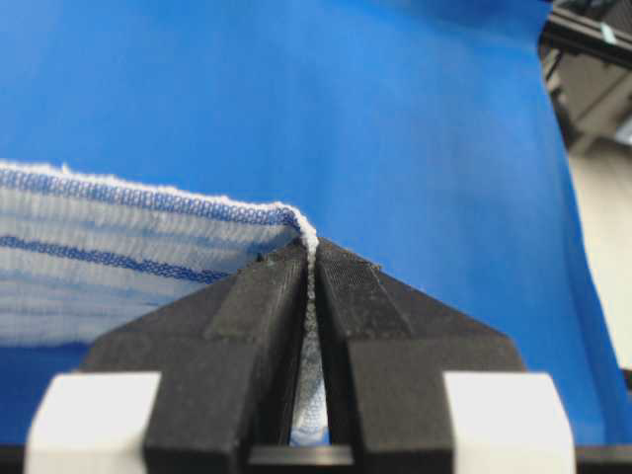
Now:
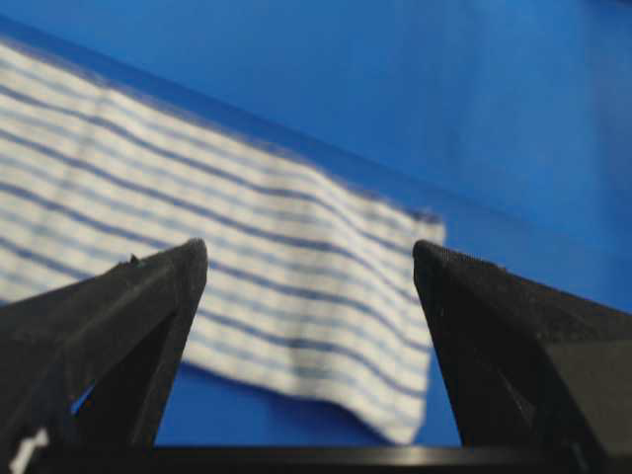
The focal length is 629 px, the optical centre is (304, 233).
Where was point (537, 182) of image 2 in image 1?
hidden
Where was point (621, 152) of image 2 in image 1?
[521, 250]
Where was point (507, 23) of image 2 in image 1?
[357, 93]
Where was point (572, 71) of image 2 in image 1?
[448, 145]
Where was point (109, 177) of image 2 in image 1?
out of view
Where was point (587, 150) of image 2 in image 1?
[476, 260]
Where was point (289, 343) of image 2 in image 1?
out of view
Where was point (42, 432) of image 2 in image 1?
on the gripper
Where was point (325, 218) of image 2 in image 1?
out of view
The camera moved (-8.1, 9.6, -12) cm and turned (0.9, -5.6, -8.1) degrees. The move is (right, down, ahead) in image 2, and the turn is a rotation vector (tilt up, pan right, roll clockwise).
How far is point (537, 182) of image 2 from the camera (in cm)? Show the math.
Match in image 1: hidden, so can't triangulate
Depth by eye ≈ 42.2 cm
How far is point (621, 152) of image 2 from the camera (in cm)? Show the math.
Match in image 1: (521, 250)
Lens distortion: small
Without the rotation = (521, 250) rotated by (-0.9, 5.6, 8.1) degrees = (587, 297)
Parallax in y = 297 - 152 = 145 px
Pixels from centre = 297 - 233 = 64 px
Depth = (focal length * move down - pixels from centre * move ahead) / parallax = (629 * 9.6 - 64 * (-12)) / 145 = (6038.4 - (-768)) / 145 = 6806.4 / 145 = 46.9 cm
